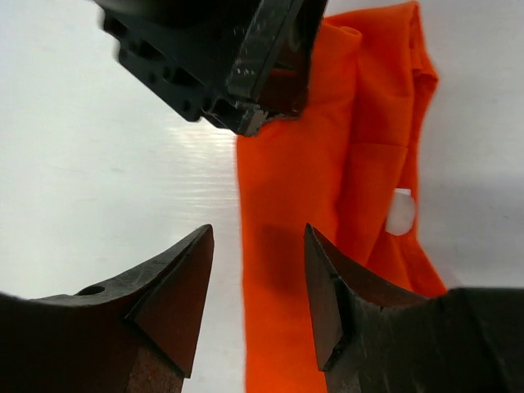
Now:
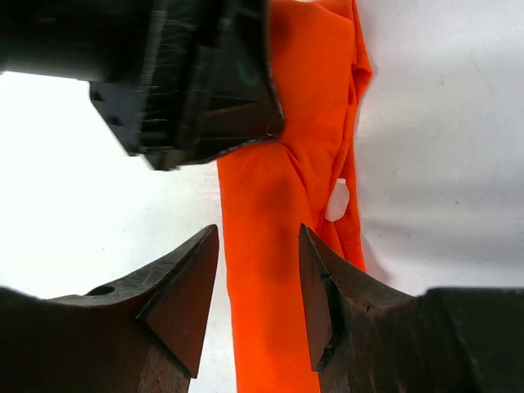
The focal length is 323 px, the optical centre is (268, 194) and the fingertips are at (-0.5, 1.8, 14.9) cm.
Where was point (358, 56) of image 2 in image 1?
[422, 62]
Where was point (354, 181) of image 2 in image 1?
[417, 193]
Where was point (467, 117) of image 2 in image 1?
out of view
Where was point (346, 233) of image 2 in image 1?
[412, 252]
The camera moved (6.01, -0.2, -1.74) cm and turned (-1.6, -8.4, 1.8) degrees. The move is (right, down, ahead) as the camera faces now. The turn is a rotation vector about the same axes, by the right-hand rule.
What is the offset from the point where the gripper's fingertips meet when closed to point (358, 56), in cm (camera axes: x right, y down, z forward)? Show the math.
In image 1: (422, 62)
Lens distortion: small
Without the rotation = (422, 62) rotated by (1.6, 8.4, -1.8) degrees = (483, 33)
Shift in x = 483 − 358 = 125 px
Pixels from centre = 483 − 268 = 215 px
Depth = (focal length × move right − pixels from centre × move ahead) / shift = (323 × 6.01 − 215 × (-1.74)) / 125 = (1941.23 − (-374.1)) / 125 = 2315.33 / 125 = 18.5 cm
Right of the camera = (x − centre x) × depth / focal length = (358 − 268) × 18.5 / 323 = 5.2 cm
Down from the camera = (y − centre y) × depth / focal length = (56 − 194) × 18.5 / 323 = -7.9 cm
Offset = (right, down, depth) − fingertips = (5.2, -7.9, 18.5) − (-0.5, 1.8, 14.9) = (5.7, -9.7, 3.6) cm
Between the fingers? no
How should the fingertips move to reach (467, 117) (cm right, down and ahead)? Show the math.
In image 1: out of view, so can't triangulate
Depth ≈ 17.7 cm
Right of the camera ≈ 11.1 cm
Down from the camera ≈ -4.3 cm
Offset = (right, down, depth) − fingertips = (11.1, -4.3, 17.7) − (-0.5, 1.8, 14.9) = (11.6, -6.1, 2.8) cm
Between the fingers? no
